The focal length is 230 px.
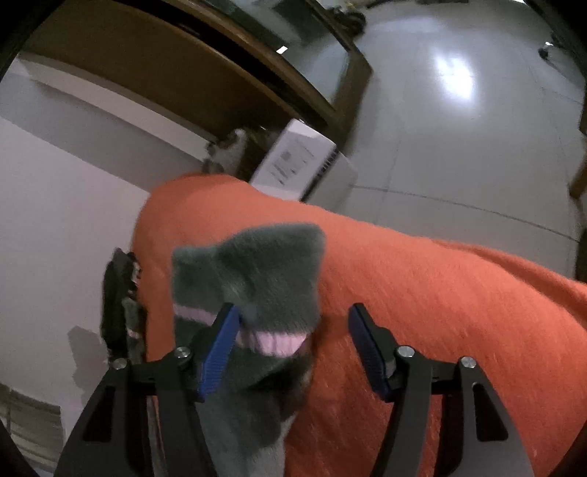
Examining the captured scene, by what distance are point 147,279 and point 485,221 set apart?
0.829m

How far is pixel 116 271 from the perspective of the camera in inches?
19.73

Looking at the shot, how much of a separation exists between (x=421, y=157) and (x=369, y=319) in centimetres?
69.1

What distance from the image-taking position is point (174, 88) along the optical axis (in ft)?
1.986

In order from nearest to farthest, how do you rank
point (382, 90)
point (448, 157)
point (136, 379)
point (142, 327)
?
1. point (136, 379)
2. point (142, 327)
3. point (448, 157)
4. point (382, 90)

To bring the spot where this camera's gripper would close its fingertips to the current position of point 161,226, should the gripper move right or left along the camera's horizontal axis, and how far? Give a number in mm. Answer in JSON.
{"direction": "left", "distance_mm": 273}

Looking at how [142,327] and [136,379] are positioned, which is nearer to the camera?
[136,379]

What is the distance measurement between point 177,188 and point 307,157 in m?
0.365

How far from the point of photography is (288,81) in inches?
20.04

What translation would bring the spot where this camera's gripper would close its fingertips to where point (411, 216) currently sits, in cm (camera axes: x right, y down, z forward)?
(33.3, -12.7, 45.3)

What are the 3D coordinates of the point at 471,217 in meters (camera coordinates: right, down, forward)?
(0.466, -0.081, 0.454)

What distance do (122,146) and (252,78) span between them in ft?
2.241

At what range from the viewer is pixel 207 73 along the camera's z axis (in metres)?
0.499

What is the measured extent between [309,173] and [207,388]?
616mm

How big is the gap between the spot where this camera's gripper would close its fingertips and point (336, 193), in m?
0.639

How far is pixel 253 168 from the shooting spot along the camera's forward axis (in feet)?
2.338

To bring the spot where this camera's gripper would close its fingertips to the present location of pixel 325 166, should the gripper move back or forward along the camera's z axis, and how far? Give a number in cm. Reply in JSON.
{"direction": "forward", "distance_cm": 49.8}

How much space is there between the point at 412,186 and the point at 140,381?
2.352 feet

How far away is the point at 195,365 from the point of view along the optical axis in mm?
70

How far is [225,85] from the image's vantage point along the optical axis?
0.548 m

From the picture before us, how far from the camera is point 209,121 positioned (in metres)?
0.816

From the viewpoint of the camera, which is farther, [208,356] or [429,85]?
[429,85]

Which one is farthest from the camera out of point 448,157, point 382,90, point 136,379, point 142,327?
point 382,90

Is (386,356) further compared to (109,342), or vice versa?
(109,342)

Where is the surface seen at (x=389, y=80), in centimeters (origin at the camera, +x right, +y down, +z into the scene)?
(41.7, -73.1, 72.4)

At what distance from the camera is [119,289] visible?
0.485 meters

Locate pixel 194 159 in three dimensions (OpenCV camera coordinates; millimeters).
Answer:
(-488, -437, 974)
